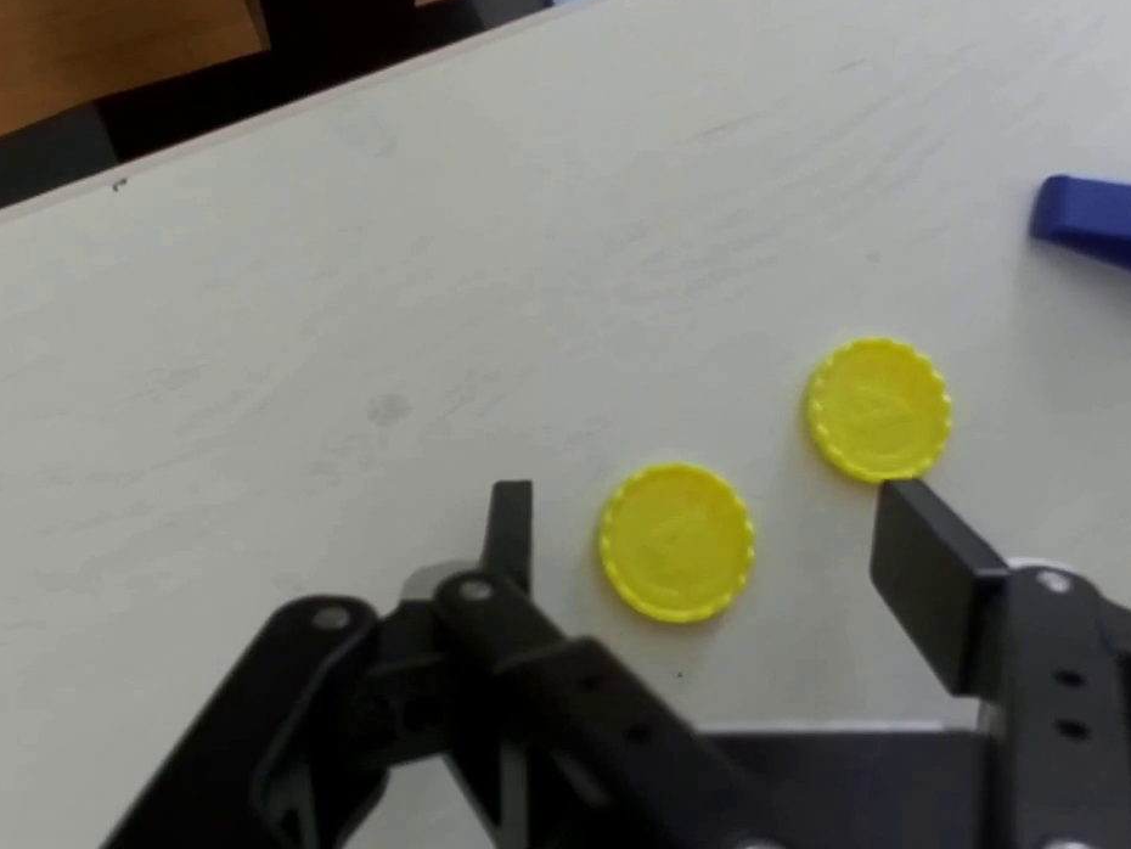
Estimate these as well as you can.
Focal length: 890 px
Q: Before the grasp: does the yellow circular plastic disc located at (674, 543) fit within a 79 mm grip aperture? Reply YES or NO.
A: YES.
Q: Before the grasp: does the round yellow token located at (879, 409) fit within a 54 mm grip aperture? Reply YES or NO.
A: YES.
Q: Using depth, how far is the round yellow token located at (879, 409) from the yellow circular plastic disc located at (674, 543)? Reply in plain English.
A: Roughly 55 mm in a straight line.
